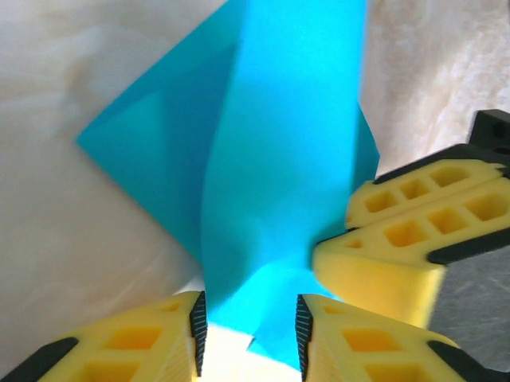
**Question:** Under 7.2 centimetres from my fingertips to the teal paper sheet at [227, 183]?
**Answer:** yes

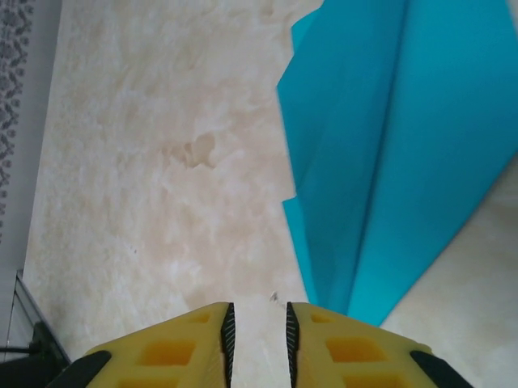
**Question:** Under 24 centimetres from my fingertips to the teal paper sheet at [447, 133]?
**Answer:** yes

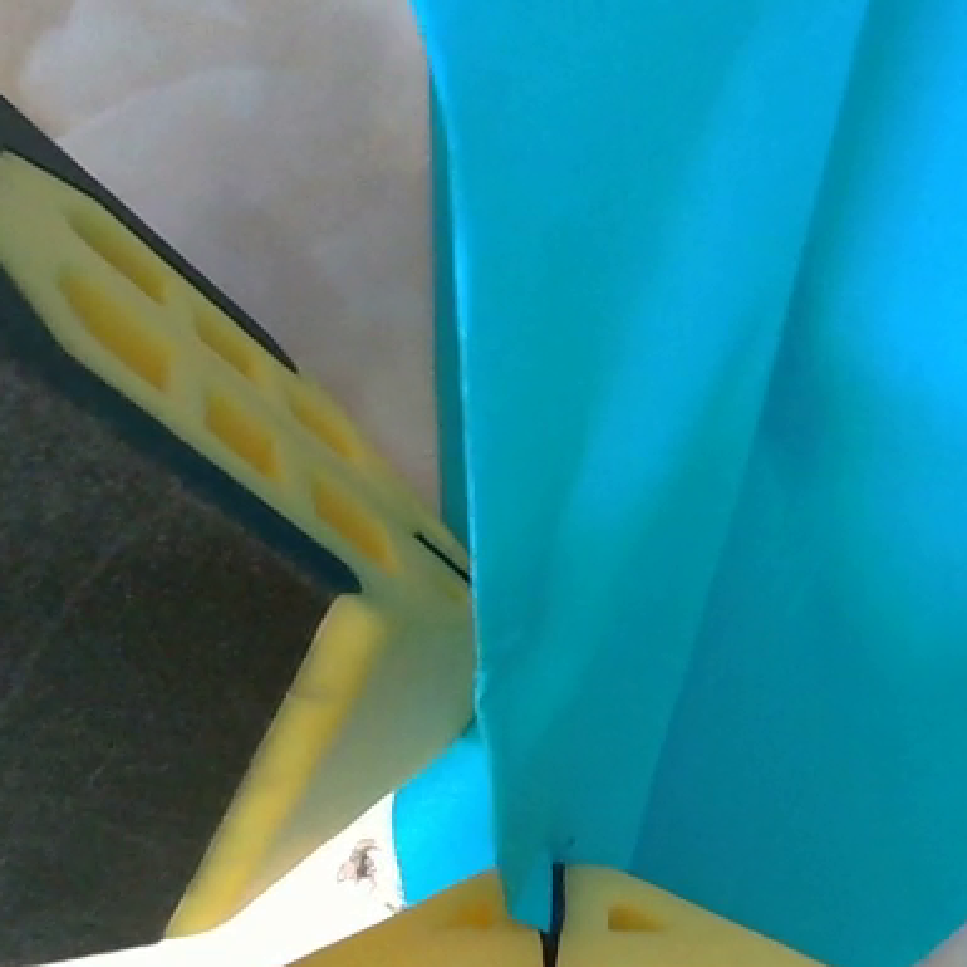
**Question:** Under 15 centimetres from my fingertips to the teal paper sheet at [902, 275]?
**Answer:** yes

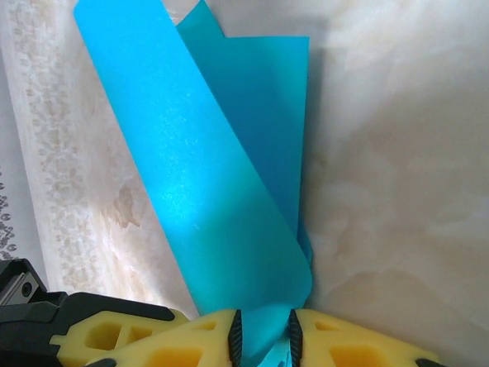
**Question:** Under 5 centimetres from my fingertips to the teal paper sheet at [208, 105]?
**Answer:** no

